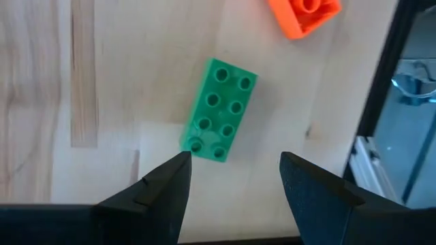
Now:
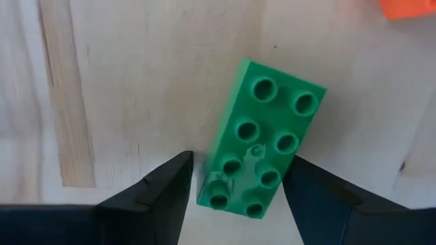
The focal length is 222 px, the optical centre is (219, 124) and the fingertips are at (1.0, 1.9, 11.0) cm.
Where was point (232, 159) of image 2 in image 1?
[204, 118]
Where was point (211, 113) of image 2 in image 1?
[187, 88]
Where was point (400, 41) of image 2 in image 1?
[295, 52]
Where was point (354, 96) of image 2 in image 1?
[275, 84]
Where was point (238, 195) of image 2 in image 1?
[209, 143]
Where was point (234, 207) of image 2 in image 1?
[206, 152]
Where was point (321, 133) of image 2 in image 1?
[258, 106]
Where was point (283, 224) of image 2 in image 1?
[239, 167]
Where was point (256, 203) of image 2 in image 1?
[220, 148]
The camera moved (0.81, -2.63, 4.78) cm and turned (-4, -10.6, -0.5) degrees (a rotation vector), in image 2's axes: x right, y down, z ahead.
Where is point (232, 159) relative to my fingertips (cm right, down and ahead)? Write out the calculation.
In image 1: (204, 118)
Lens distortion: small
Corrected for the turn = (204, 118) rotated by (4, 10.6, 0.5) degrees = (245, 102)
Disparity in y = 102 - 159 = -57 px
Pixels from centre = 102 - 124 = -22 px
Depth = (focal length * move down - pixels from centre * move ahead) / disparity = (222 * (-2.63) - (-22) * 4.78) / (-57) = (-583.86 - (-105.16)) / (-57) = -478.7 / (-57) = 8.4 cm
Right of the camera = (x - centre x) * depth / focal length = (232 - 219) * 8.4 / 222 = 0.5 cm
Down from the camera = (y - centre y) * depth / focal length = (159 - 124) * 8.4 / 222 = 1.3 cm
Offset = (right, down, depth) - fingertips = (0.5, 1.3, 8.4) - (1.0, 1.9, 11.0) = (-0.5, -0.6, -2.6) cm
Between the fingers? maybe
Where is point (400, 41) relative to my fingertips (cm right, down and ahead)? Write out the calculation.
In image 1: (295, 52)
Lens distortion: small
Corrected for the turn = (295, 52) rotated by (4, 10.6, 0.5) degrees = (348, 28)
Disparity in x = 348 - 400 = -52 px
Pixels from centre = 348 - 219 = 129 px
Depth = (focal length * move right - pixels from centre * move ahead) / disparity = (222 * 0.81 - 129 * 4.78) / (-52) = (179.82 - 616.62) / (-52) = -436.8 / (-52) = 8.4 cm
Right of the camera ~ 7.0 cm
Down from the camera ~ -3.2 cm
Offset = (right, down, depth) - fingertips = (7.0, -3.2, 8.4) - (1.0, 1.9, 11.0) = (6.0, -5.1, -2.6) cm
Between the fingers? no
